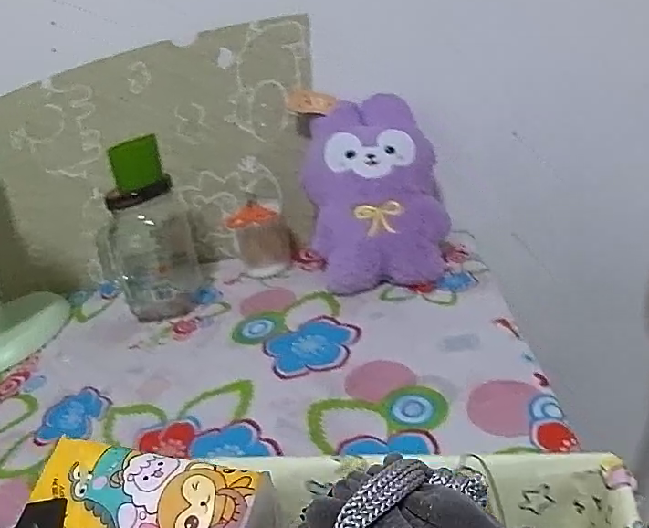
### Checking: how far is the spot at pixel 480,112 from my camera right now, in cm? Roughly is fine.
64 centimeters

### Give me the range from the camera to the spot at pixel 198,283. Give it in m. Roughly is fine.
0.61 meters

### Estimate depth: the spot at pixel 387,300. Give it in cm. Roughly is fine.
54 centimeters

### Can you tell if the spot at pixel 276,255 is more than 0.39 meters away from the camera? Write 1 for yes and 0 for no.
1

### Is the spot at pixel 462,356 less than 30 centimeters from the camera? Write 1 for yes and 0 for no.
0

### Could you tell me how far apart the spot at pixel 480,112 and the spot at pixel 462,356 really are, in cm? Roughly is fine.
34 centimeters

